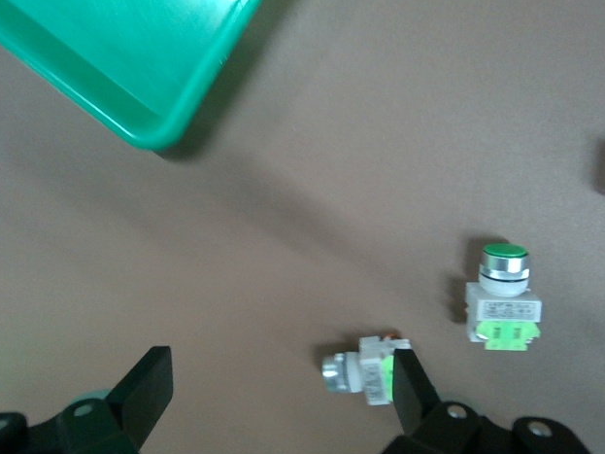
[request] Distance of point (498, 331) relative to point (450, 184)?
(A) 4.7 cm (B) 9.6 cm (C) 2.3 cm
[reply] B
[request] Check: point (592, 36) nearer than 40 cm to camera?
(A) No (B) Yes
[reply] B
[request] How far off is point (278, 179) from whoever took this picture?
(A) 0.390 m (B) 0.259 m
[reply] B
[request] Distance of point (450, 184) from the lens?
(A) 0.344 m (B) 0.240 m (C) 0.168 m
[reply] B
